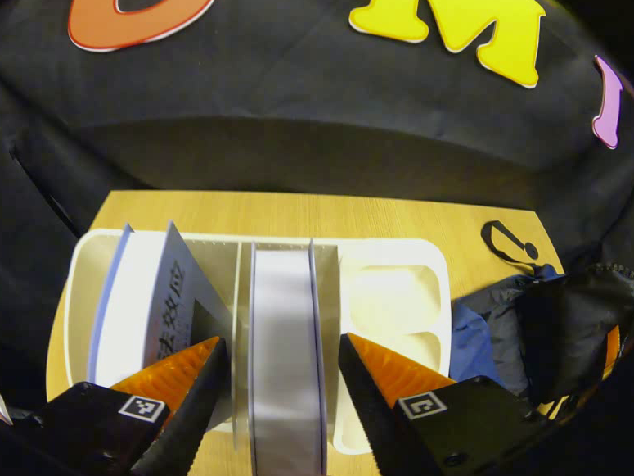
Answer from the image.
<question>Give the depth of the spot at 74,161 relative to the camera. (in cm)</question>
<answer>Roughly 34.3 centimeters from the viewpoint.</answer>
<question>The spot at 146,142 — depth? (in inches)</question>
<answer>Approximately 13.8 inches.</answer>
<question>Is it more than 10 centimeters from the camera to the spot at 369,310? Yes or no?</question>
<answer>Yes</answer>
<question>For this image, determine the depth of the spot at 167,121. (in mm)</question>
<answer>324 millimeters or so.</answer>
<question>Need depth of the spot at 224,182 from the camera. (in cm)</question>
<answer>That's 46.2 centimeters.</answer>
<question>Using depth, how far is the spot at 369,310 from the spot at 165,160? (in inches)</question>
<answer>It comes to 17.1 inches.</answer>
